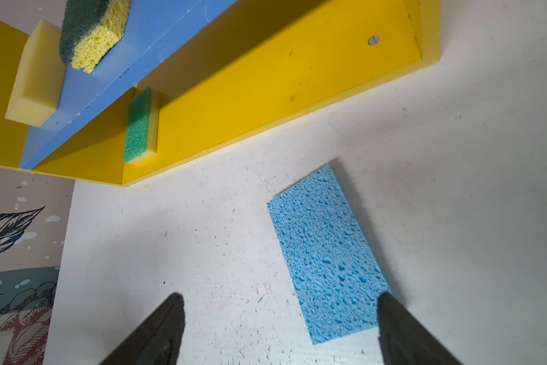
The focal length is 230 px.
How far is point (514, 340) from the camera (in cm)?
13.6
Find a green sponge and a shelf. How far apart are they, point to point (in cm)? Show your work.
Green sponge: at (139, 129), depth ≈ 38.5 cm
Shelf: at (273, 76), depth ≈ 26.8 cm
Offset across the image ≈ 23.0 cm
Depth offset = 38.5 − 26.8 = 11.7 cm
Distance = √(offset across the image² + depth offset²) = √(23.0² + 11.7²) = 25.8 cm
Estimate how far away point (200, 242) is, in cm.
29.8
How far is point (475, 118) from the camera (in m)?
0.167
